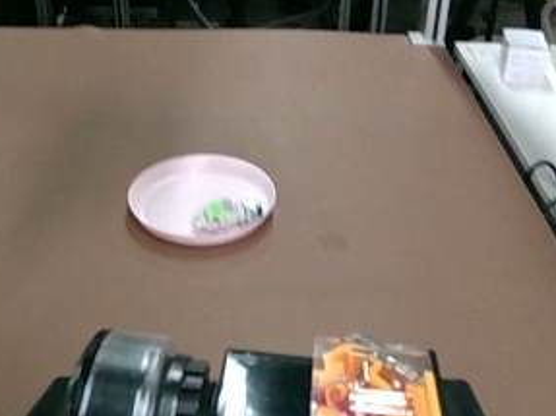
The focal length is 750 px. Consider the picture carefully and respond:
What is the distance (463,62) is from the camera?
139.5cm

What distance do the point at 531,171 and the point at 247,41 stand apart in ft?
2.026

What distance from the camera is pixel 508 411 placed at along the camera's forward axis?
71.3cm

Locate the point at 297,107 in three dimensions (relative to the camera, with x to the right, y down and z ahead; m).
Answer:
(0.032, -0.163, 1.202)

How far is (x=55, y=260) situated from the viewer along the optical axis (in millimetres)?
870

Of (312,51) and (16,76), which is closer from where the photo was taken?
(16,76)

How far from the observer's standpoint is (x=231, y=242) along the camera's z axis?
2.979 feet

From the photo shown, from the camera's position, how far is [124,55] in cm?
134.7

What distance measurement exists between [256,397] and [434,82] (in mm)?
1227

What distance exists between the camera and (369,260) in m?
0.889

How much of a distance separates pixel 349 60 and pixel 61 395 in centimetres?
128.1

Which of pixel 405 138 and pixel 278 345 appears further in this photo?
pixel 405 138

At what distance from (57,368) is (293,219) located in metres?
0.340

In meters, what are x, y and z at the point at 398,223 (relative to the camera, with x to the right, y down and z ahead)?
(0.153, 0.019, 0.954)

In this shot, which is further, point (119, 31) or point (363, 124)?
point (119, 31)

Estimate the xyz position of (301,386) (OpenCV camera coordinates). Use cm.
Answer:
(0.4, 3.2, 13.7)

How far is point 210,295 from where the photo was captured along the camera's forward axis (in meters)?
0.833

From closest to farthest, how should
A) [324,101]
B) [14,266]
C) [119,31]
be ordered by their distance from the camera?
1. [14,266]
2. [324,101]
3. [119,31]

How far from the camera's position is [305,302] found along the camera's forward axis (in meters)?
0.826

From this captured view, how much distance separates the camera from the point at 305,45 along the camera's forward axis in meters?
1.418

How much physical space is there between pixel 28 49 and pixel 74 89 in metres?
0.194

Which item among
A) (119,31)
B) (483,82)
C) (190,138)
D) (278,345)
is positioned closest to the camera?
(278,345)
